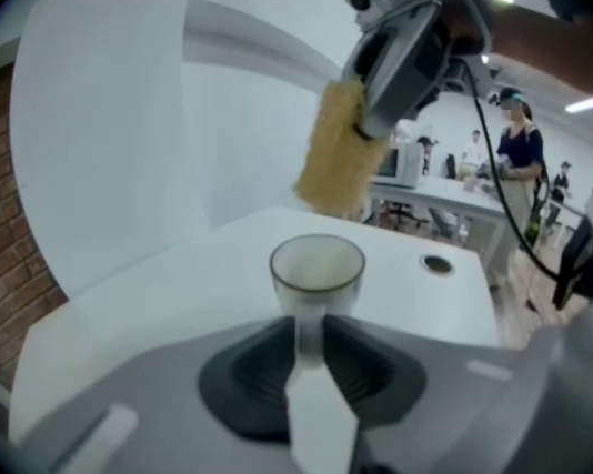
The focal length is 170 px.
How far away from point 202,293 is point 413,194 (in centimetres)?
85.6

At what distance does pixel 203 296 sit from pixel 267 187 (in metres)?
0.473

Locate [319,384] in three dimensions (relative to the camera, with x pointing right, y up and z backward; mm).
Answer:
(18, -125, -114)

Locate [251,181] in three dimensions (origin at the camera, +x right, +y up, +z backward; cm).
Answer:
(-15.2, 18.6, -53.9)

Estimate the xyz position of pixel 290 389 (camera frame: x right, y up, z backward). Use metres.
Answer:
(-0.007, -0.125, -0.110)

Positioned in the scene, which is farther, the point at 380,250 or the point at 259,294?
the point at 380,250

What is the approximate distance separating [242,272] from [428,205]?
0.806 m

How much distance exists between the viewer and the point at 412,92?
0.203 feet

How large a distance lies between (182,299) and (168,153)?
1.051 feet

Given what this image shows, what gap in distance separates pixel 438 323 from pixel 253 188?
22.58 inches

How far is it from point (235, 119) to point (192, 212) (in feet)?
1.059

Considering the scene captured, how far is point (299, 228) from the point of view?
397 mm

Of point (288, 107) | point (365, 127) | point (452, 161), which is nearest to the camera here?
point (365, 127)

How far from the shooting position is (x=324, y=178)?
10.7cm

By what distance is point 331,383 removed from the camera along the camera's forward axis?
4.52 inches

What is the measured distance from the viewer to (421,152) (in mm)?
627

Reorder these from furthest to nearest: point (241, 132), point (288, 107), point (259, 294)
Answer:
point (288, 107) → point (241, 132) → point (259, 294)

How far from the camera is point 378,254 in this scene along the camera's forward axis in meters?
0.285

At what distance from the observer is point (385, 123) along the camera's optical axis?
82 mm

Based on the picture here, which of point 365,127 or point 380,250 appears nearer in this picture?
point 365,127

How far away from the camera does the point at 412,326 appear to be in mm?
154

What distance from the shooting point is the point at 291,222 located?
0.430m

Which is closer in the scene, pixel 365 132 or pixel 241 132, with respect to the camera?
pixel 365 132
